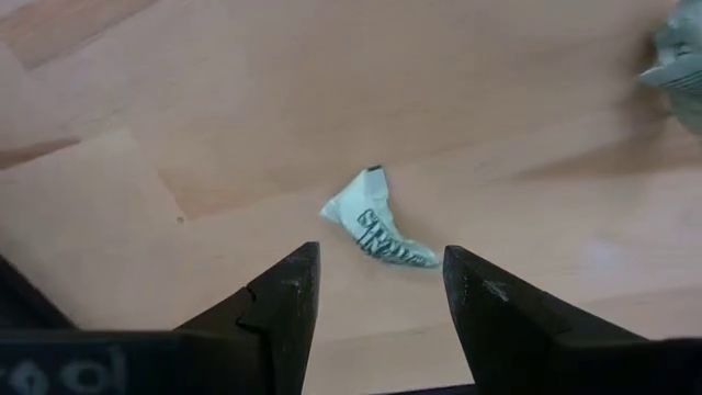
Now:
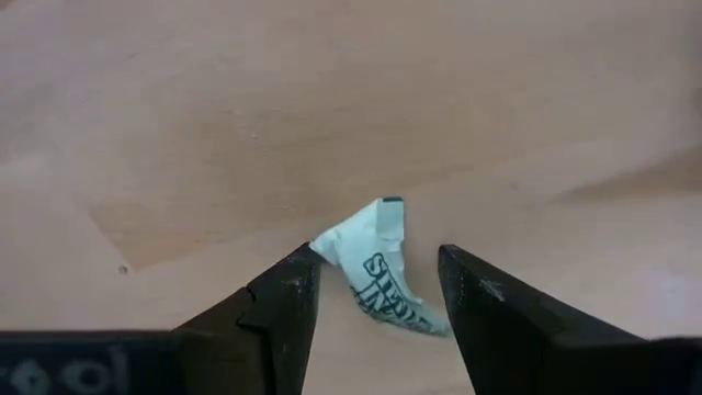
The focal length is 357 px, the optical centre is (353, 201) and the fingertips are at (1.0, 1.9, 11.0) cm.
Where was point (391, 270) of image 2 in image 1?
[382, 220]
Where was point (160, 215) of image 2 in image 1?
[213, 178]
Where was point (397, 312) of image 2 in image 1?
[391, 250]
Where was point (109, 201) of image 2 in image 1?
[175, 167]
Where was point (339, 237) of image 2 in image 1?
[338, 203]
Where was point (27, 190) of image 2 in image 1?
[116, 157]
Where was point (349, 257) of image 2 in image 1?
[347, 215]
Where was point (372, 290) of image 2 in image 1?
[367, 237]
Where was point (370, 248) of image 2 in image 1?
[362, 207]
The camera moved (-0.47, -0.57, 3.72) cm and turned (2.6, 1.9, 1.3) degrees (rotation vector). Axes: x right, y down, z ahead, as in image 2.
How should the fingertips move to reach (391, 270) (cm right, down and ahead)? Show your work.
In image 1: (382, 220)
Lens distortion: small
Without the rotation = (382, 220) rotated by (-2.6, -1.9, -1.3) degrees = (371, 236)
Disparity in y = 236 - 270 = -34 px
Pixels from centre = 236 - 201 = 35 px
Depth = (focal length * move down - pixels from centre * move ahead) / disparity = (357 * (-0.57) - 35 * 3.72) / (-34) = (-203.49 - 130.2) / (-34) = -333.69 / (-34) = 9.8 cm
Right of the camera = (x - centre x) * depth / focal length = (391 - 353) * 9.8 / 357 = 1.0 cm
Down from the camera = (y - centre y) * depth / focal length = (270 - 201) * 9.8 / 357 = 1.9 cm
From the fingertips = (right, down, depth) - fingertips = (1.0, 1.9, 9.8) - (1.0, 1.9, 11.0) = (0.0, 0.0, -1.2) cm
If I closed now, would that point be between the fingertips? yes
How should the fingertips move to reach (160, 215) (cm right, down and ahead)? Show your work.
In image 1: (213, 178)
Lens distortion: small
Without the rotation = (213, 178) rotated by (-2.6, -1.9, -1.3) degrees = (199, 197)
Disparity in x = 199 - 160 = 39 px
Pixels from centre = 199 - 353 = -154 px
Depth = (focal length * move right - pixels from centre * move ahead) / disparity = (357 * (-0.47) - (-154) * 3.72) / 39 = (-167.79 - (-572.88)) / 39 = 405.09 / 39 = 10.4 cm
Right of the camera = (x - centre x) * depth / focal length = (160 - 353) * 10.4 / 357 = -5.6 cm
Down from the camera = (y - centre y) * depth / focal length = (215 - 201) * 10.4 / 357 = 0.4 cm
From the fingertips = (right, down, depth) - fingertips = (-5.6, 0.4, 10.4) - (1.0, 1.9, 11.0) = (-6.6, -1.5, -0.6) cm
If I closed now, would that point be between the fingertips? no
